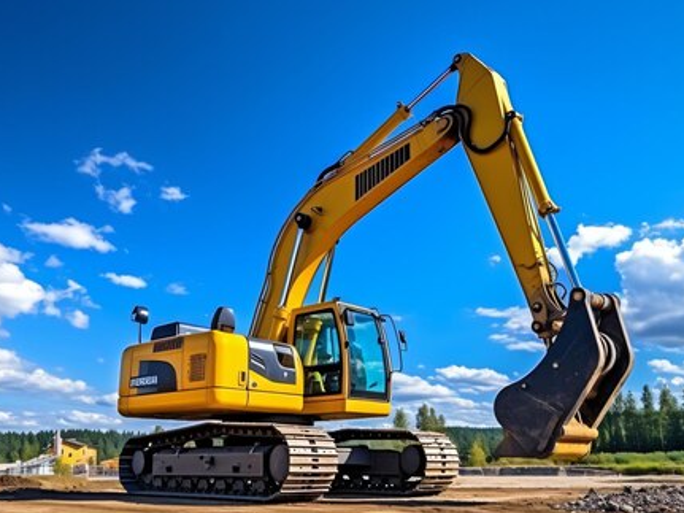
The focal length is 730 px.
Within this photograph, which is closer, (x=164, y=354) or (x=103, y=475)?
(x=164, y=354)

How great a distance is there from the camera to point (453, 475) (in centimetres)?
1325

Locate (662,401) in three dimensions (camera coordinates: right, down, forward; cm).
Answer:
(2899, 1310, 6746)

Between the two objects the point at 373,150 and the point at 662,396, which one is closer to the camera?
the point at 373,150

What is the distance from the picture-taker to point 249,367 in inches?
459

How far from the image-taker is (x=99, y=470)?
1659 inches

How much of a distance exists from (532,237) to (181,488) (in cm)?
738

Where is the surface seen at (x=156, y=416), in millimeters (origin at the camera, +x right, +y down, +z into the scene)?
(-3409, 2941, 13219)

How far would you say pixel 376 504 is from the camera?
10.6 metres

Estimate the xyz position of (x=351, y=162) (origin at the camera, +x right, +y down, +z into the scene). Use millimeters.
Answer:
(167, -1709, 13366)

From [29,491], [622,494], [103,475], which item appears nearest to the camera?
[622,494]

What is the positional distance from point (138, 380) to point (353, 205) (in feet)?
16.5

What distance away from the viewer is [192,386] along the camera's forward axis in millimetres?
11763

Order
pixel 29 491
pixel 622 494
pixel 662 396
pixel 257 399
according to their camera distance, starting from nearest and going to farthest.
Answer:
pixel 622 494 < pixel 257 399 < pixel 29 491 < pixel 662 396

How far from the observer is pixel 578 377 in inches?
346

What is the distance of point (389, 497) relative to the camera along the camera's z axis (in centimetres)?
1234

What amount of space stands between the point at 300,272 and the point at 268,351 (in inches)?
76.9

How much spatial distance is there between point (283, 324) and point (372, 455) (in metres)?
2.97

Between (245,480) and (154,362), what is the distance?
2.75m

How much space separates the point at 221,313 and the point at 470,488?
322 inches

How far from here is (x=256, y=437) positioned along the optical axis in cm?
1164

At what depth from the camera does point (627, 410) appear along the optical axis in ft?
221

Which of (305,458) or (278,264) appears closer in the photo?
(305,458)
